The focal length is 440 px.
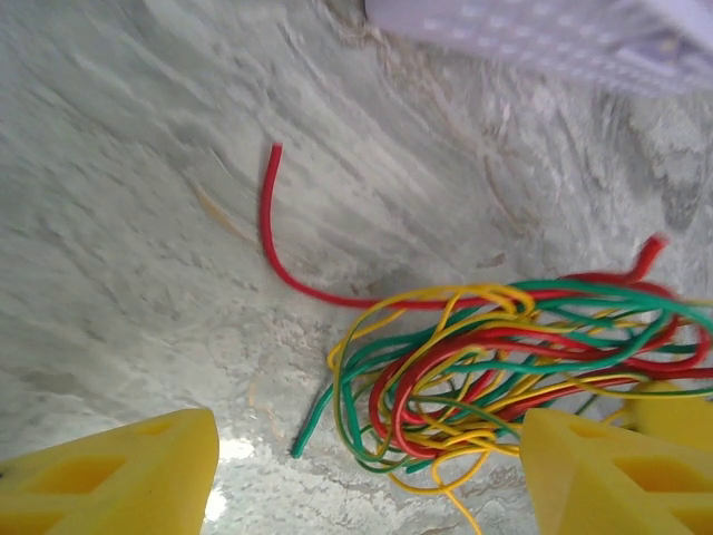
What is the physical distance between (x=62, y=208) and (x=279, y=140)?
60mm

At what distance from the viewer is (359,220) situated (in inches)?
6.15

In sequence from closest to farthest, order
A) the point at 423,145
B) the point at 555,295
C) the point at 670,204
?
1. the point at 555,295
2. the point at 423,145
3. the point at 670,204

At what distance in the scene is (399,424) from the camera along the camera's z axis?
14.5 centimetres

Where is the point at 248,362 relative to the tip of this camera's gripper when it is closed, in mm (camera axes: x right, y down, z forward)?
(-36, -6, 41)

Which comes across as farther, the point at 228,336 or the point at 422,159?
the point at 422,159

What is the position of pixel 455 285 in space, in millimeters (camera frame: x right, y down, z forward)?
(41, 8, 192)

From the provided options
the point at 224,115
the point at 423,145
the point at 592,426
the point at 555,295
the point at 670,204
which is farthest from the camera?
the point at 670,204

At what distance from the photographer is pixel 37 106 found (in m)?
0.10

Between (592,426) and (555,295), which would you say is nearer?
(592,426)

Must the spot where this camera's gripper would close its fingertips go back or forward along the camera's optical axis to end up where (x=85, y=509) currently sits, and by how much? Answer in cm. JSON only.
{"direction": "back", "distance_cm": 3.6}

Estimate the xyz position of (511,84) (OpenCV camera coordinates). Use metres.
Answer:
(0.072, -0.088, 0.208)

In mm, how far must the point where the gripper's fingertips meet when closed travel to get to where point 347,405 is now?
66

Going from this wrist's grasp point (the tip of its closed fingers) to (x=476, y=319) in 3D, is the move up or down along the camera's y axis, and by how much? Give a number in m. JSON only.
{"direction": "up", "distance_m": 0.018}

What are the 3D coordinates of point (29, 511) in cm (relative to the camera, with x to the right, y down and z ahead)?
(-4.5, 3.3, 5.9)

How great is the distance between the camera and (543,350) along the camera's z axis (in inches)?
5.54

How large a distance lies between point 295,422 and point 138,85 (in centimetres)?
11.0

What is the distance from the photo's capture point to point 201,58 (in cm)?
11.6

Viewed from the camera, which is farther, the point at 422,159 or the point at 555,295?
the point at 422,159

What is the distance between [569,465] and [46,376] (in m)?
0.11

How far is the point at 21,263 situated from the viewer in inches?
3.77

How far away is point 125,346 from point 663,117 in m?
0.41

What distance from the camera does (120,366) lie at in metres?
0.11

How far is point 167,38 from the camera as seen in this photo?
0.11m

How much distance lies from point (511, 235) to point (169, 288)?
166 millimetres

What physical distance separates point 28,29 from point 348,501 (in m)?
0.17

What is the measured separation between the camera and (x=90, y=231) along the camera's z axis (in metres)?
0.10
